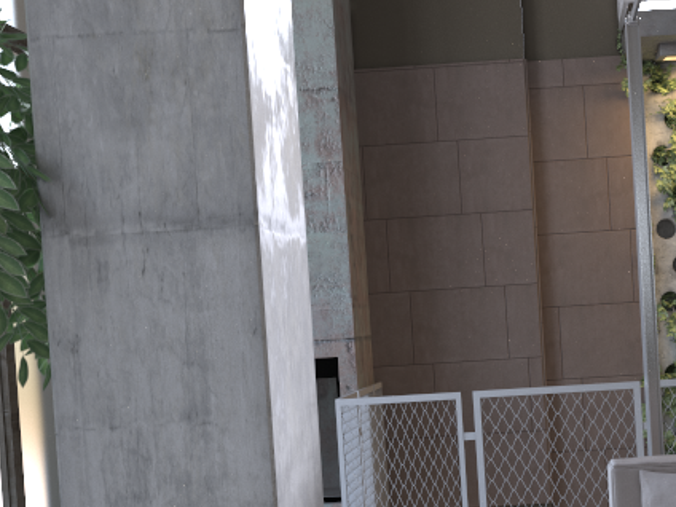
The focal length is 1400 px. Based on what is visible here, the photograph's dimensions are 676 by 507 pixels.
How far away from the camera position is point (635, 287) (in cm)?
945

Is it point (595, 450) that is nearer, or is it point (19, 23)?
point (19, 23)

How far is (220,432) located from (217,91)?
630mm

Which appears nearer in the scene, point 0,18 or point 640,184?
point 640,184

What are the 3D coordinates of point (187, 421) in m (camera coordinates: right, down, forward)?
(-0.28, 0.31, 2.64)

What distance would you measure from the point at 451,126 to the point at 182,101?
701 centimetres

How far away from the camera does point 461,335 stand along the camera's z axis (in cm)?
950

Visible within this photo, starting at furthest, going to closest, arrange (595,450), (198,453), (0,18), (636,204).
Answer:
(595,450) > (0,18) > (636,204) > (198,453)

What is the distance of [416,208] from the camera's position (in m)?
9.58

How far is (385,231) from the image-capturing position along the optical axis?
961 centimetres

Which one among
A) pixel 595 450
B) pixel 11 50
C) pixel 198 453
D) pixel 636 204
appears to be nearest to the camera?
pixel 198 453

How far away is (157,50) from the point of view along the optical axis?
105 inches

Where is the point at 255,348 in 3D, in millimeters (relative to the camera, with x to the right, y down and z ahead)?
(-149, 177, 2625)

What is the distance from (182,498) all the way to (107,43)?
33.5 inches

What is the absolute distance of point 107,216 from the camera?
2679 millimetres

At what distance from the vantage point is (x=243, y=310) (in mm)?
2633

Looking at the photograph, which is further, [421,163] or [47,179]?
[421,163]

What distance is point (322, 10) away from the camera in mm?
8929

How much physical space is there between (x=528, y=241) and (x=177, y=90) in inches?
275

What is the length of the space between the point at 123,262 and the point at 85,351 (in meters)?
0.18

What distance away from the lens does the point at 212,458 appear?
2.63m

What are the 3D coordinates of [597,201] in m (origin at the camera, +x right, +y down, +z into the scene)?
(1.78, -0.36, 9.52)

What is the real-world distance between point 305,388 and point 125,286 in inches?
19.6
